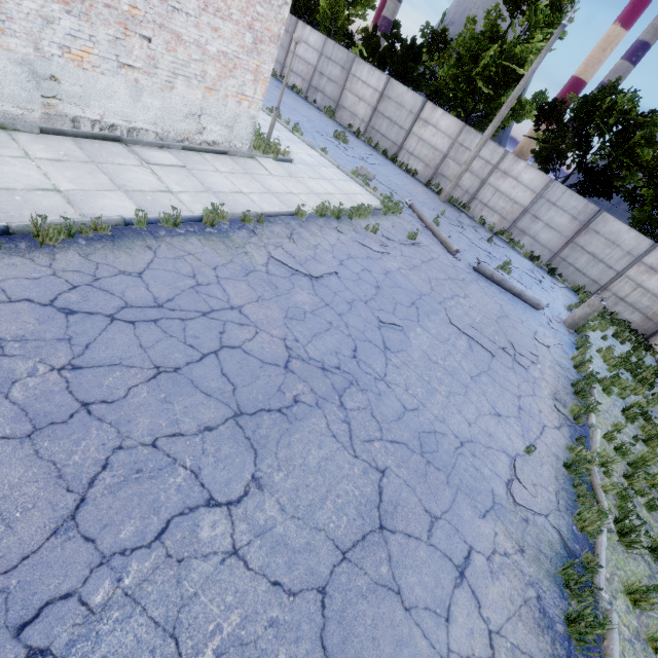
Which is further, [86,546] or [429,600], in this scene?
[429,600]

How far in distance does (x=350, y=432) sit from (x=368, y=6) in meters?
29.6

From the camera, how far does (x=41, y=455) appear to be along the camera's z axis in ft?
9.65

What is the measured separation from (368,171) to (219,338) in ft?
41.1

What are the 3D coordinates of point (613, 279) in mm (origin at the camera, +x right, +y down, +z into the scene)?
(15067, -2643, 17438)

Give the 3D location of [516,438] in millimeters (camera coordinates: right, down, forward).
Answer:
(3578, 2088, 6273)

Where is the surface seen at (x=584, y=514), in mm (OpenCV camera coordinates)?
(4074, 2959, 5246)

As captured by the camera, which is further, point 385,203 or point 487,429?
point 385,203

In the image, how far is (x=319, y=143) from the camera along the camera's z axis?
16.1 m

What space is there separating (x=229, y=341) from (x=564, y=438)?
23.6 feet

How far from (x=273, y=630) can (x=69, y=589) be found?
1.64 m

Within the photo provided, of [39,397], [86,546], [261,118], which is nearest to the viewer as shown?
[86,546]

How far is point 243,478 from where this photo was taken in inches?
140

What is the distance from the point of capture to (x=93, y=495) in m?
2.91

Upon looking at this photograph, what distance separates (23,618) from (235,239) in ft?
19.6

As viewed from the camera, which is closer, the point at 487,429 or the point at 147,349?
the point at 147,349

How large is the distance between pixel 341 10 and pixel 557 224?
20.2 metres

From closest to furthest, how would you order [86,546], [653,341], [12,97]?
[86,546] → [12,97] → [653,341]

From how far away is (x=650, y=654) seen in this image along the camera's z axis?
4266mm

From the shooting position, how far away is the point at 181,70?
759cm

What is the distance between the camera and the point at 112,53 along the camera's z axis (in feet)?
21.4

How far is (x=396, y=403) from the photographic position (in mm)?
5477

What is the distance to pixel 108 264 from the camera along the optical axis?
484 cm
